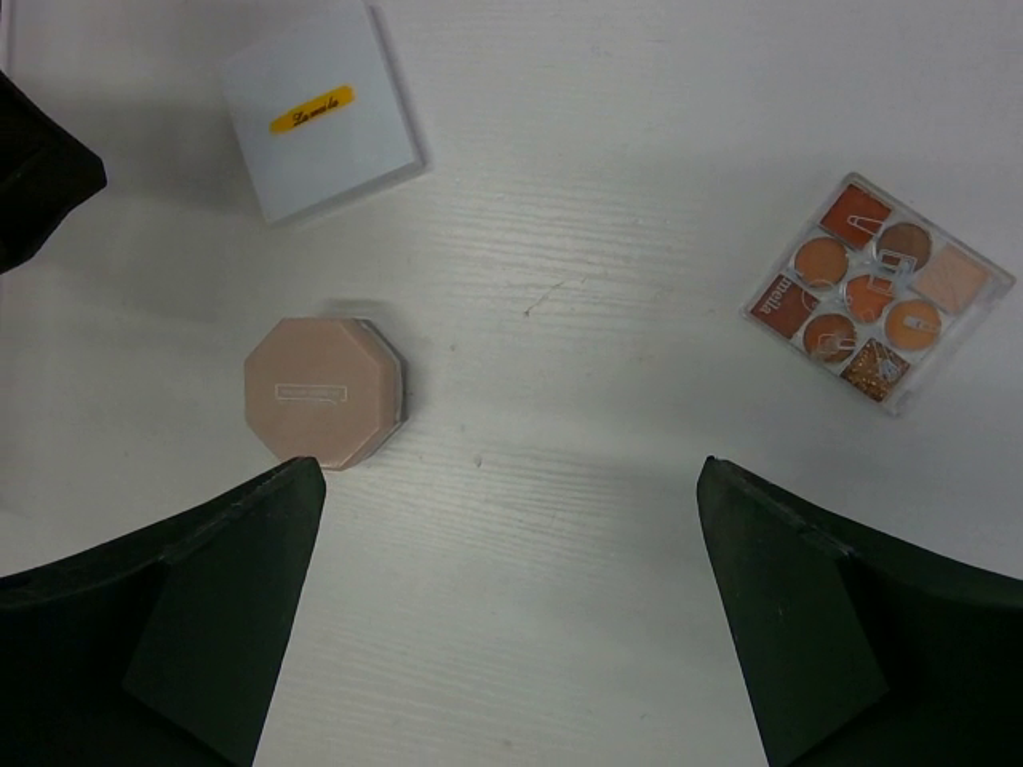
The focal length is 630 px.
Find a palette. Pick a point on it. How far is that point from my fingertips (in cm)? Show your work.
Where the fingertips would meet: at (506, 469), depth ≈ 14.9 cm
Palette: at (875, 294), depth ≈ 23.5 cm
Forward = object depth − fingertip depth = 23.5 − 14.9 = 8.6 cm
Right of the fingertips ≈ 13.9 cm
Down from the fingertips ≈ -5.3 cm
Total distance = √(forward² + right² + down²) = √(8.6² + 13.9² + (-5.3)²) = 17.2 cm
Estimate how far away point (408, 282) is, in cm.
27.6
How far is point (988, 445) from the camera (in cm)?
23.6
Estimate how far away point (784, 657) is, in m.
0.101
